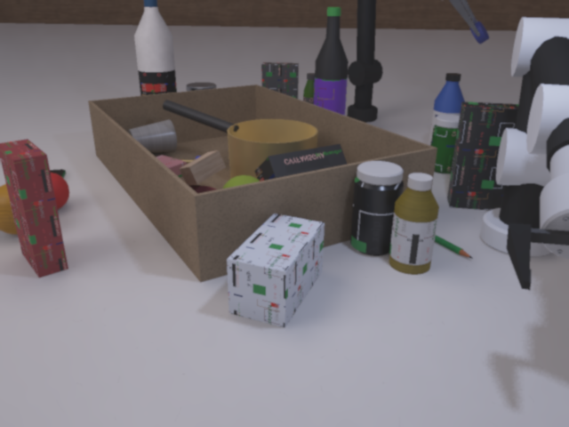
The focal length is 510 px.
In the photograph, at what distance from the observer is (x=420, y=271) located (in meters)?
0.684

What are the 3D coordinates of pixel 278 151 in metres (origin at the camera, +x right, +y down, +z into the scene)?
(-0.010, -0.108, 0.898)

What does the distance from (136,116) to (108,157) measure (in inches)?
6.51

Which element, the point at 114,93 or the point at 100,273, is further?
the point at 114,93

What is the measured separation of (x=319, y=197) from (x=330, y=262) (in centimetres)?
9.1

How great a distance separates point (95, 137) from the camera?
1091 mm

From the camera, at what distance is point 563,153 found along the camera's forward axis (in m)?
0.525

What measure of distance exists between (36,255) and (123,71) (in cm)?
166.8

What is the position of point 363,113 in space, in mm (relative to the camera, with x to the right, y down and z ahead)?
(214, -273, 1402)

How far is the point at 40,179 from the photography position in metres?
0.627

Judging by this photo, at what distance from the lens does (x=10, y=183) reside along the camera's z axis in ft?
2.153

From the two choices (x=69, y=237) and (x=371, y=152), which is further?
(x=371, y=152)

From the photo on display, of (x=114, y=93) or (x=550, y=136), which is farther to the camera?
(x=114, y=93)

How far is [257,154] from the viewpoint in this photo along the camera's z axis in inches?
35.56

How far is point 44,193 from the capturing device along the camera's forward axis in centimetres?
63.6

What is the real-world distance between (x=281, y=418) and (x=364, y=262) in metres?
0.301

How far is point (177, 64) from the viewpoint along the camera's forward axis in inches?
92.26
